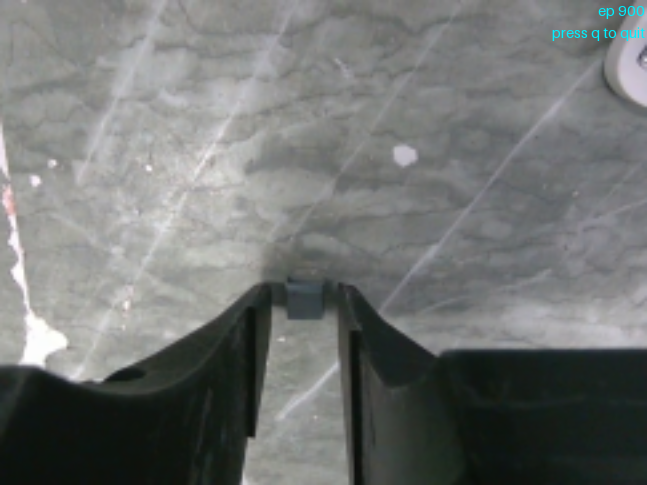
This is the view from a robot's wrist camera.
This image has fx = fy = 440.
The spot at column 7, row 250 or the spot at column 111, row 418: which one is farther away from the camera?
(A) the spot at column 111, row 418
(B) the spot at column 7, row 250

(B) the spot at column 7, row 250

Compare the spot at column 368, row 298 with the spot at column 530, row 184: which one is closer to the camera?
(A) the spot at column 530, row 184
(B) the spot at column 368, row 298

(A) the spot at column 530, row 184

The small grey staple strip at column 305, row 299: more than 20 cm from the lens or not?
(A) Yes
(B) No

(B) No

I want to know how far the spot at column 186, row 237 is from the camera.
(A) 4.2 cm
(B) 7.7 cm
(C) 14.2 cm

(C) 14.2 cm

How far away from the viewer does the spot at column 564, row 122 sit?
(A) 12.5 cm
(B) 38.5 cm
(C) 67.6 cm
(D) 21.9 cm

(A) 12.5 cm

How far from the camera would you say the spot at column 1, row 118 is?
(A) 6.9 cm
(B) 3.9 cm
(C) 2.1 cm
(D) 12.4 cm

(D) 12.4 cm

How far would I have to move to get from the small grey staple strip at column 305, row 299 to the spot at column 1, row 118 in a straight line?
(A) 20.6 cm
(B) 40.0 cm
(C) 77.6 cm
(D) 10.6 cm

(D) 10.6 cm

